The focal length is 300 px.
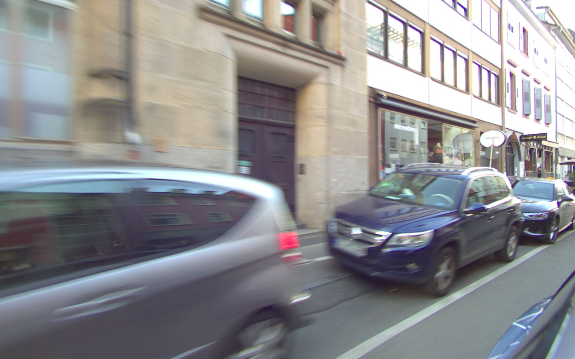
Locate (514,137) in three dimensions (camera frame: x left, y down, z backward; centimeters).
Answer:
(-1216, -198, -1567)

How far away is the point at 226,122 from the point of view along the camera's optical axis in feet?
18.3

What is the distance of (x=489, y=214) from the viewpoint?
4663 mm

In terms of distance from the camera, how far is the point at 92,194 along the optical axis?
1.67 m

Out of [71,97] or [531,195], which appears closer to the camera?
[71,97]

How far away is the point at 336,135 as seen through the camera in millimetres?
7353

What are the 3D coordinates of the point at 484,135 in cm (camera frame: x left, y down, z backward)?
(-921, -178, -1365)

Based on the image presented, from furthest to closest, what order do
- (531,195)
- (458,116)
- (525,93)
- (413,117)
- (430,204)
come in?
(525,93), (458,116), (413,117), (531,195), (430,204)

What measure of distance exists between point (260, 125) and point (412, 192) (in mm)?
3688

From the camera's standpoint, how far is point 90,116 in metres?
4.41

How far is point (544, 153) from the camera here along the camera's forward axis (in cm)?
2098

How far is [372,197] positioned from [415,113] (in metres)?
6.85

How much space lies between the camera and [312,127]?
284 inches

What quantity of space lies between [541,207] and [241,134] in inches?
274

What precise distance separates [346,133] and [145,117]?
474 centimetres

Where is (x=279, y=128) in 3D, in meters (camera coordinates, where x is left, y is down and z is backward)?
(0.10, -1.13, -7.31)

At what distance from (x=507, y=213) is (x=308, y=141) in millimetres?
4160

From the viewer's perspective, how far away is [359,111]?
7.85 m

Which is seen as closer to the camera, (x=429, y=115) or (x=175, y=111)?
(x=175, y=111)

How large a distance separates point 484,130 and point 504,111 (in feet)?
8.99

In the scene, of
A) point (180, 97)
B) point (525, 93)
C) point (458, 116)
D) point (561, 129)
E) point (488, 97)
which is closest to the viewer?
point (180, 97)

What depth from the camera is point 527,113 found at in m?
18.2

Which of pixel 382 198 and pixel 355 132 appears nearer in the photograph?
pixel 382 198
